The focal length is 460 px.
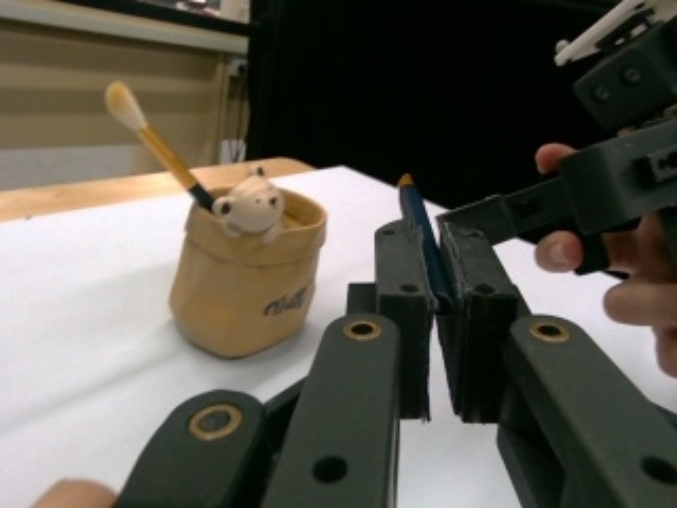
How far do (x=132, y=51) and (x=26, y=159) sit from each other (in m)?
0.465

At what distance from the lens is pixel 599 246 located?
0.204m

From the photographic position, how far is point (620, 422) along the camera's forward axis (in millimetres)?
52

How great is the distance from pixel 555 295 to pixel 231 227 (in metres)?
0.323

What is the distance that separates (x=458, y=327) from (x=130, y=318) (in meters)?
0.241

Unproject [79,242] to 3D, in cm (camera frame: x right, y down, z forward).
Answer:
(-18.3, -0.8, 34.2)

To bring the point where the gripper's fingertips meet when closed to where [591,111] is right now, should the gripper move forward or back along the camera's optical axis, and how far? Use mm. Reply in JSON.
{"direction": "forward", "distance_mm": 91}

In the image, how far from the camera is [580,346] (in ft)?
0.220

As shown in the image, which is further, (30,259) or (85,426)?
(30,259)

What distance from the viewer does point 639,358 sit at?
1.121 feet

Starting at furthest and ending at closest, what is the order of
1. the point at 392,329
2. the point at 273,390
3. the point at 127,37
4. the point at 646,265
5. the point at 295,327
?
the point at 127,37 > the point at 295,327 > the point at 273,390 > the point at 646,265 > the point at 392,329

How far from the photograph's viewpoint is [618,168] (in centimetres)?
11.7

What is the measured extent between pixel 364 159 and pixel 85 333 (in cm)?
113.8

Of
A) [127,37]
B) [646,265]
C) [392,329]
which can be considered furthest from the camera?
[127,37]

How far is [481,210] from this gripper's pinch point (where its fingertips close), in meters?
0.124

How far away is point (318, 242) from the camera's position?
10.48 inches

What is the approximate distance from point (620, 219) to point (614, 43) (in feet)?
0.372

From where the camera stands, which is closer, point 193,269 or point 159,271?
point 193,269

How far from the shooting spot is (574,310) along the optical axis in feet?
1.302

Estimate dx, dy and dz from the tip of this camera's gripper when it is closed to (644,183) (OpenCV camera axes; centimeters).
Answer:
(6.4, -2.2, 0.8)

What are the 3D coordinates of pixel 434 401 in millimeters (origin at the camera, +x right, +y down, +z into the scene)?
(56, 85, 261)

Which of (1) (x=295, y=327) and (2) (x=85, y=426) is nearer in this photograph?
(2) (x=85, y=426)

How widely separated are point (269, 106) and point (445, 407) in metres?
1.457

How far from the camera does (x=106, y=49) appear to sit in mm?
1482

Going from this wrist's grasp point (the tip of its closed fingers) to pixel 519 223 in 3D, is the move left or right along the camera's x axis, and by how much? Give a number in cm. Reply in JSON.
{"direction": "right", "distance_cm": 7.0}

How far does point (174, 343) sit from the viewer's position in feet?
0.871

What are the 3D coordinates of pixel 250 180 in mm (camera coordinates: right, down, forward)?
(-42, -35, 226)
